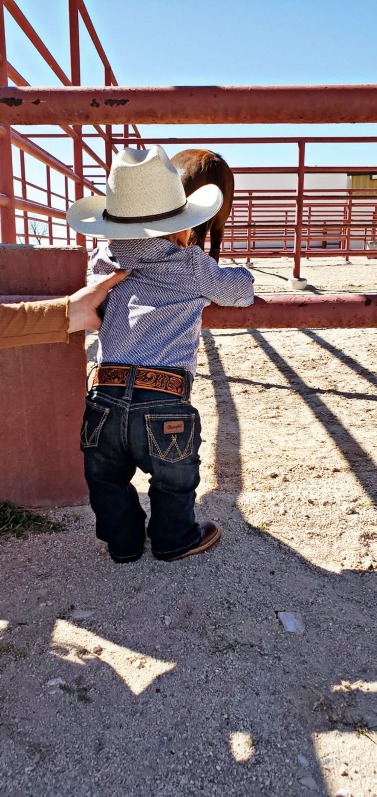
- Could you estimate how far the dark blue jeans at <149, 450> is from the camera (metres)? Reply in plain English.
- 1.5 metres from the camera.
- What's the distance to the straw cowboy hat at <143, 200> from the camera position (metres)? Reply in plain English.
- Roughly 1.5 metres from the viewpoint.
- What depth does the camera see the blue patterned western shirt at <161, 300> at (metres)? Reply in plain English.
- I'd say 1.5 metres.
